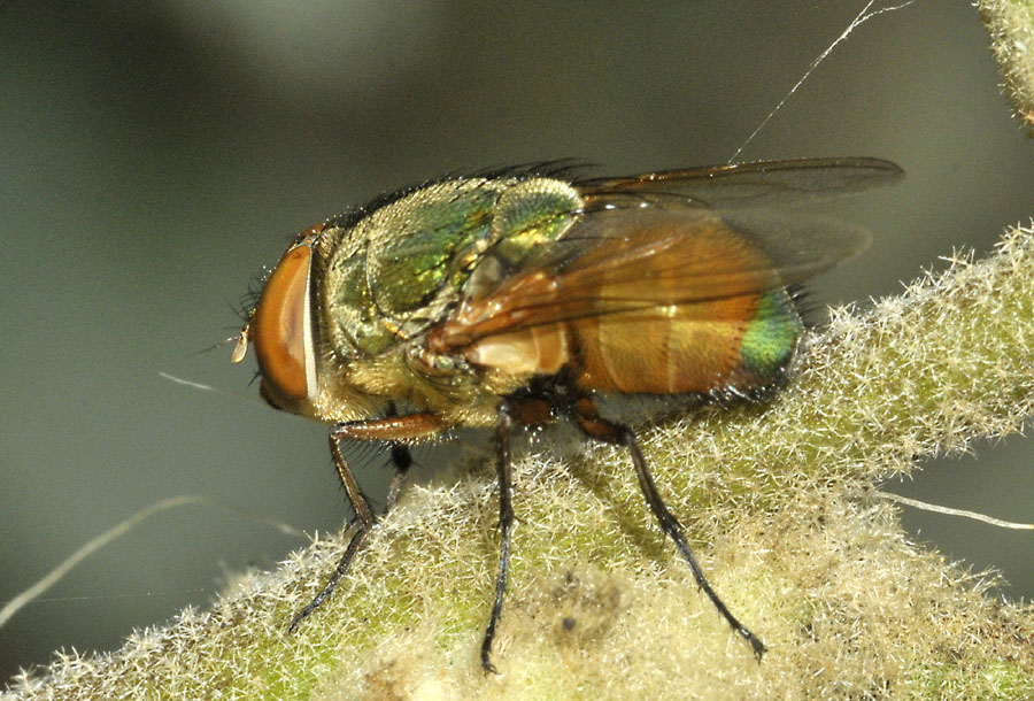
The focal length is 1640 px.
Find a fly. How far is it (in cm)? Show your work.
Position in the image: (545, 314)
Edge pixels: (237, 360), (866, 240)
Apparent size = √((866 − 237)² + (360 − 240)²) = 640 px
Actual size ≈ 1.1 cm
Depth = focal length × actual size / apparent size = 1640 × 1.1 / 640 = 2.8 cm
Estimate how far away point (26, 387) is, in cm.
3.6
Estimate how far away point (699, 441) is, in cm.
2.4
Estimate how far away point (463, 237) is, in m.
0.027
